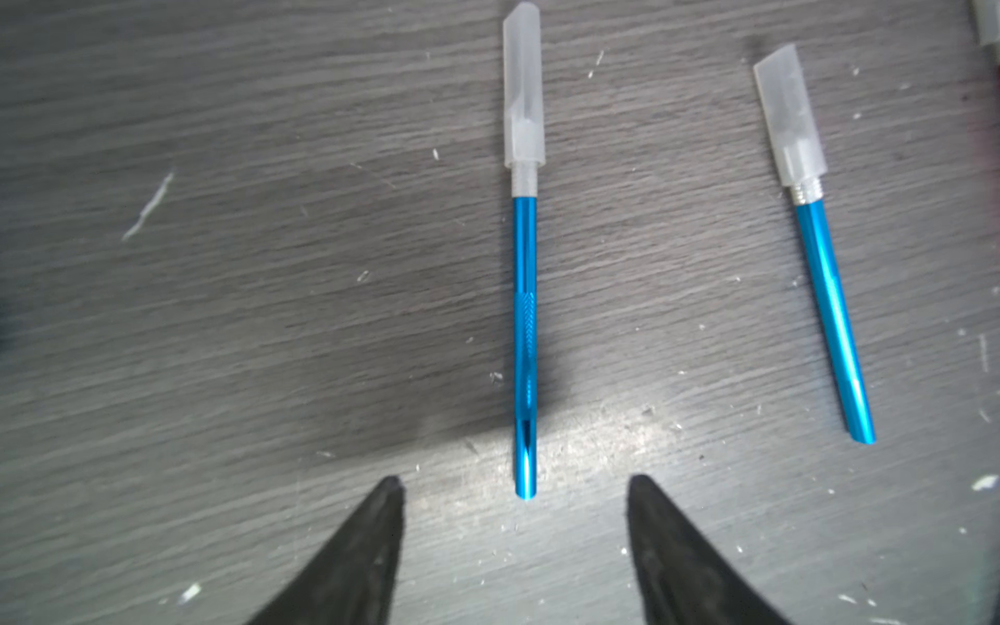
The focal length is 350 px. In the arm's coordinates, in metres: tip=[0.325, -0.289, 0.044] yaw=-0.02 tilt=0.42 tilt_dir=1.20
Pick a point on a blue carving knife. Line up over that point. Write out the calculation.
Blue carving knife: pixel (524, 347)
Going straight down, the gripper lands at: (498, 452)
Offset right in the image ≈ 0.007 m
Offset up in the image ≈ 0.035 m
Image right, in the arm's axes = (cos(yaw), sin(yaw)) = (cos(-0.02), sin(-0.02)) = (1.000, -0.020)
Image up, in the arm's axes = (-sin(yaw), cos(yaw)) = (0.020, 1.000)
Move = offset right × image right + offset up × image up = 0.007 × (1.000, -0.020) + 0.035 × (0.020, 1.000) = (0.008, 0.035) m
Target = tip + move = (0.325, -0.289) + (0.008, 0.035) = (0.333, -0.254) m
Distance to move = √(0.008² + 0.035²) = 0.036 m
Lined up to begin with (within 0.02 m)? 0.036 ≥ 0.02, so no
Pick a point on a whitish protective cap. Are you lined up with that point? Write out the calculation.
Whitish protective cap: pixel (524, 87)
Going straight down, the gripper lands at: (498, 452)
Offset right in the image ≈ 0.007 m
Offset up in the image ≈ 0.109 m
Image right, in the arm's axes = (cos(yaw), sin(yaw)) = (cos(-0.02), sin(-0.02)) = (1.000, -0.020)
Image up, in the arm's axes = (-sin(yaw), cos(yaw)) = (0.020, 1.000)
Move = offset right × image right + offset up × image up = 0.007 × (1.000, -0.020) + 0.109 × (0.020, 1.000) = (0.009, 0.109) m
Target = tip + move = (0.325, -0.289) + (0.009, 0.109) = (0.334, -0.180) m
Distance to move = √(0.009² + 0.109²) = 0.109 m
Lined up (within 0.02 m)? 0.109 ≥ 0.02, so no
